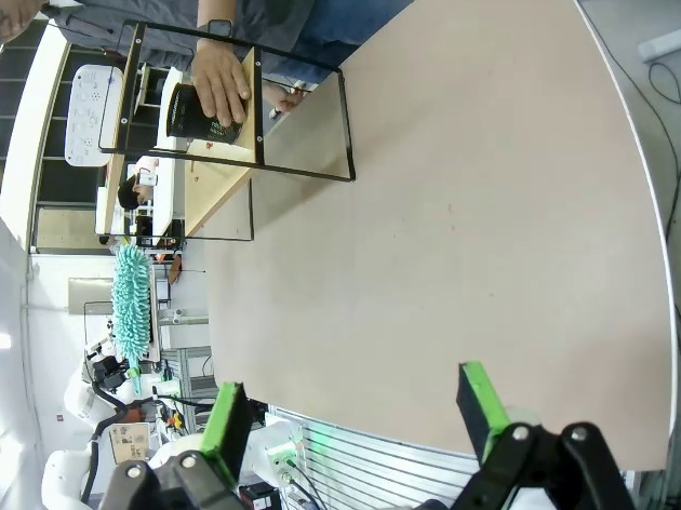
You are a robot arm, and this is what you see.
Operator: What is the true 3D distance from the black container at 192,113 to the surface at 581,130, in cm? Format: JSON
Robot: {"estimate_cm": 48.8}
Operator: Which one's further back, the surface at 455,460 or the surface at 581,130? Format: JSON
Robot: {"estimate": "surface at 455,460"}
Operator: What's the camera depth reading for the black container at 192,113, in cm? Format: JSON
Robot: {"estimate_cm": 50.7}
